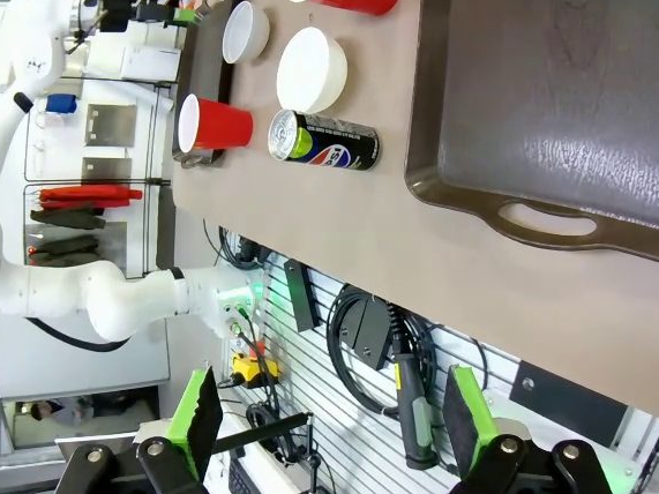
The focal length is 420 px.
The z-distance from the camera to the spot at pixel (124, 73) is 3.40 meters.
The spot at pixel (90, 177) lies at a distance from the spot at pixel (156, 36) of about 1.54 meters.
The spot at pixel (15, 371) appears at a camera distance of 3.41 meters.
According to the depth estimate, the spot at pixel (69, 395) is 3.76 meters from the camera.
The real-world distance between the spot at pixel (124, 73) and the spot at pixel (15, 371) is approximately 3.26 meters.
